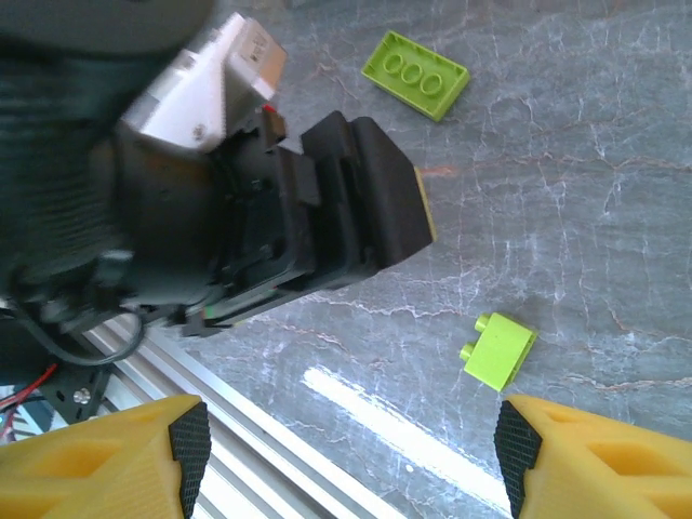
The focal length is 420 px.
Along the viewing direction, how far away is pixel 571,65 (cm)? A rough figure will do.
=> 22 cm
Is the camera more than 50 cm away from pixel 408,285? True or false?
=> false
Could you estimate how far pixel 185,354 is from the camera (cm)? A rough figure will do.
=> 33 cm
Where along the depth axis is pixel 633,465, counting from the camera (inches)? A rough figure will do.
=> 3 in
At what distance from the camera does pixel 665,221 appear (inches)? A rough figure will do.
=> 8 in
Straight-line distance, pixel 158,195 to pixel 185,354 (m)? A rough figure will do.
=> 0.25 m
